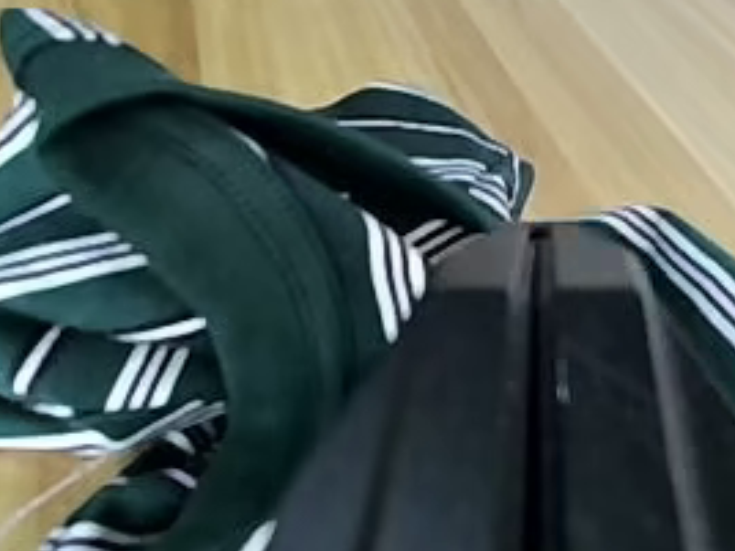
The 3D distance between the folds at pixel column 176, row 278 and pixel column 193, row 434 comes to 48 millimetres.
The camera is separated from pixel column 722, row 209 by 320 millimetres.
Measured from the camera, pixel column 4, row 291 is 155 millimetres away.
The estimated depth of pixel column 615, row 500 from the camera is 63 millimetres.
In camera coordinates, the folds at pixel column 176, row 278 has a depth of 129 millimetres.
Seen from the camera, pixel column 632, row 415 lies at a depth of 67 millimetres.
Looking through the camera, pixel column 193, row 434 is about 167 millimetres away.
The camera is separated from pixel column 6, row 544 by 167 millimetres.
